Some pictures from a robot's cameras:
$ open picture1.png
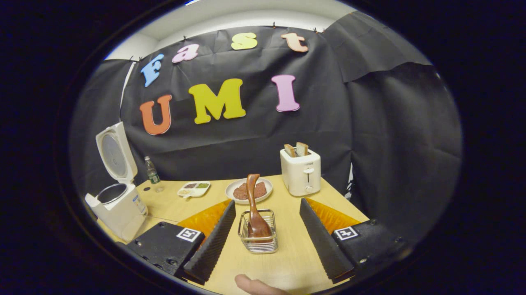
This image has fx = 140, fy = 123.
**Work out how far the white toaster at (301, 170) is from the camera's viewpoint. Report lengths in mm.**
430 mm.

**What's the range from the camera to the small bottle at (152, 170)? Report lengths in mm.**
500 mm.

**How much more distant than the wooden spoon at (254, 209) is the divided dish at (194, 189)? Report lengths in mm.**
308 mm.

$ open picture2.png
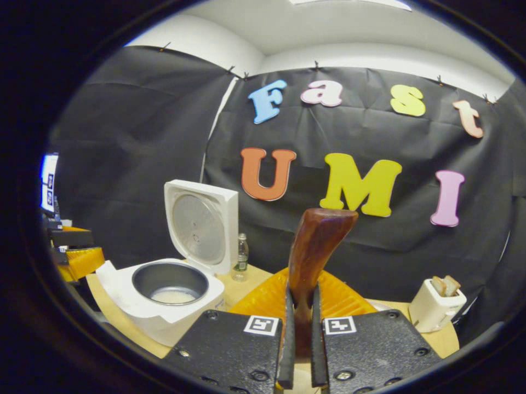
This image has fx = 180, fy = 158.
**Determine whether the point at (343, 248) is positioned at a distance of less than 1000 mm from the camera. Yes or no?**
Yes.

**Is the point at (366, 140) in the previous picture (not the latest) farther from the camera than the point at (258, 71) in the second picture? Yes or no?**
No.

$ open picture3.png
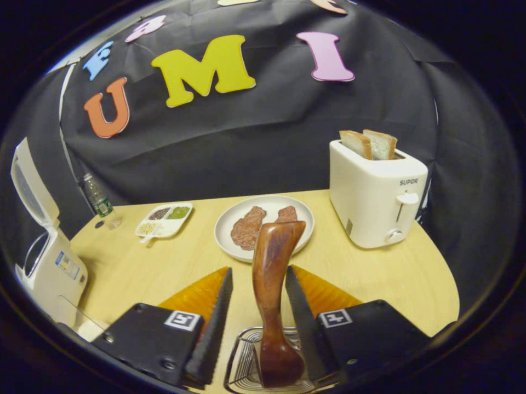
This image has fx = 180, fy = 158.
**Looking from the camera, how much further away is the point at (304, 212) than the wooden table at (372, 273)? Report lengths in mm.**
164 mm.

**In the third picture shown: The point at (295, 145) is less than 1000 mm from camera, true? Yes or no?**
Yes.

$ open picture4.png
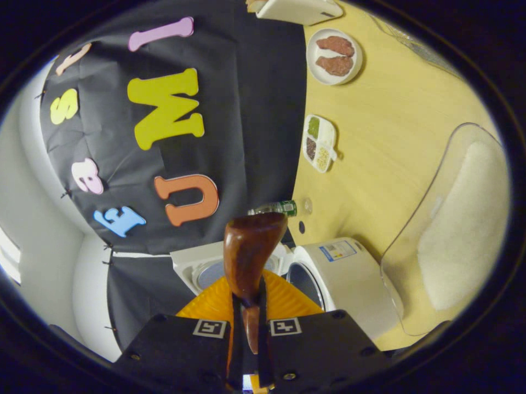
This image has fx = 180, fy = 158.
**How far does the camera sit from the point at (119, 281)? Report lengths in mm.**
852 mm.

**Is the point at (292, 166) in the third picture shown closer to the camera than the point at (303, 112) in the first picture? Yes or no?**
Yes.

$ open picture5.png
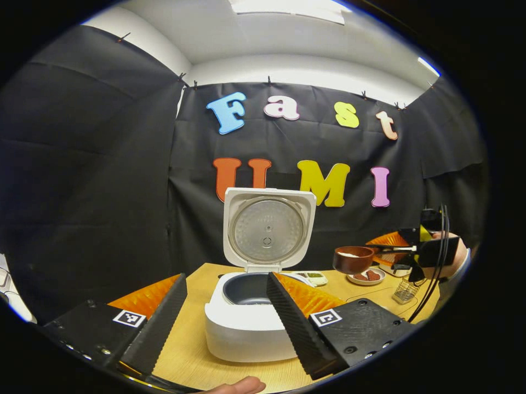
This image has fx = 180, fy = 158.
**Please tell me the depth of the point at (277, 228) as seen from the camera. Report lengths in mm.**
442 mm.

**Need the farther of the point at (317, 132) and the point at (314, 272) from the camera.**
The point at (317, 132).

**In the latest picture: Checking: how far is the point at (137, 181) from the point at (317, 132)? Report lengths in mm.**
1033 mm.

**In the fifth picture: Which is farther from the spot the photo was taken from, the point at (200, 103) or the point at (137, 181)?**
The point at (200, 103).

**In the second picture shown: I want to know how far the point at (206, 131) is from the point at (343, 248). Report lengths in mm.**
1131 mm.

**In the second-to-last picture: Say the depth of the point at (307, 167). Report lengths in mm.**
616 mm.

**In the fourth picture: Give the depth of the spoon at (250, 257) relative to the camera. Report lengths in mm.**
81 mm.

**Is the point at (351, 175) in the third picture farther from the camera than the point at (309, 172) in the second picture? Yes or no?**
No.

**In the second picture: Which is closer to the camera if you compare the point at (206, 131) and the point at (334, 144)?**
The point at (334, 144).

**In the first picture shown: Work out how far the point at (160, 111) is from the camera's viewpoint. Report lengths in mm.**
660 mm.

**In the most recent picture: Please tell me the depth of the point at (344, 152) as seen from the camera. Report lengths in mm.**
957 mm.

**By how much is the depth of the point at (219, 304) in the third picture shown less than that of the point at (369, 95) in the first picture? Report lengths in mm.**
466 mm.

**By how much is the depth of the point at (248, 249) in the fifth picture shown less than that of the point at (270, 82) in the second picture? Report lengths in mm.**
485 mm.

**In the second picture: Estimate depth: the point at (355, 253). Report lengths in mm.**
687 mm.

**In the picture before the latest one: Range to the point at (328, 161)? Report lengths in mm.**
444 mm.

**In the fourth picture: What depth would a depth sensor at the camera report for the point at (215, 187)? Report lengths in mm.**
779 mm.

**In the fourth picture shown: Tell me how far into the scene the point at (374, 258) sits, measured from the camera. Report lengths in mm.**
308 mm.

